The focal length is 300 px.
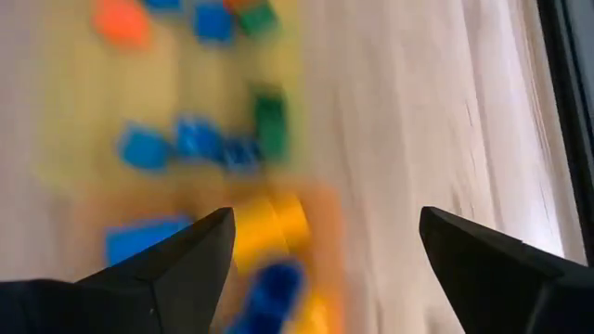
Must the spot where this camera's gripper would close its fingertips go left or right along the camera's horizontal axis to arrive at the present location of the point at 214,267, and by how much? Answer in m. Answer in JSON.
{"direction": "left", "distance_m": 0.037}

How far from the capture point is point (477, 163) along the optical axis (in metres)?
0.311

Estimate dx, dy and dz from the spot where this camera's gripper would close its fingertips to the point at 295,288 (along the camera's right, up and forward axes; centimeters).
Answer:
(-1.6, -6.8, 10.8)

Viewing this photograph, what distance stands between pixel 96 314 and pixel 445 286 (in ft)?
0.292

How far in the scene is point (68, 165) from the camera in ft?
0.858

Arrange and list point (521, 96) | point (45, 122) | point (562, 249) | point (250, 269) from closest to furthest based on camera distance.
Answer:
point (250, 269), point (45, 122), point (562, 249), point (521, 96)

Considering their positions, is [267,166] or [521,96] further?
[521,96]

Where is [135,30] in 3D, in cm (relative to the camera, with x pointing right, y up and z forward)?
(-15.6, 12.8, 27.7)

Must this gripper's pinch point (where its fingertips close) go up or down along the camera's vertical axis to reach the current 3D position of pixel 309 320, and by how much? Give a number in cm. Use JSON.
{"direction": "down", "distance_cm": 8.8}

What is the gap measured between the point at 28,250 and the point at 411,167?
347mm

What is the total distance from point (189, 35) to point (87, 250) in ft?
0.707

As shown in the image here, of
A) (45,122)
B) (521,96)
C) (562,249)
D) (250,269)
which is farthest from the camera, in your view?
(521,96)

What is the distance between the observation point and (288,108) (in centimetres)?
29.3

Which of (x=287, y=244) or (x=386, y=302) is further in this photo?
(x=386, y=302)

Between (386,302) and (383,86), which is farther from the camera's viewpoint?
(383,86)

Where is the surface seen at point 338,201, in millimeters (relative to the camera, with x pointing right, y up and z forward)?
(33, -32, 287)

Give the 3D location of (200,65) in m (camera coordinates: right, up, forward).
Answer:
(-0.100, 0.099, 0.290)

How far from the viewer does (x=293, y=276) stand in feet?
0.717

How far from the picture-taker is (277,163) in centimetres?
28.4

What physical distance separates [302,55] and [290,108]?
0.058m

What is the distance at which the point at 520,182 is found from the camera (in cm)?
31.4

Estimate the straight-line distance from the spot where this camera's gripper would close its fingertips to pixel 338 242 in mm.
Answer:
181

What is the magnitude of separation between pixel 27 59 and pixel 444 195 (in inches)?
16.25

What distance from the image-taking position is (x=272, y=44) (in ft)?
0.993

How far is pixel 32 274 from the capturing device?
0.802 feet

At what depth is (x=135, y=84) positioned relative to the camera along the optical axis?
0.916 feet

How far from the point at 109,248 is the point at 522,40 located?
46.1 centimetres
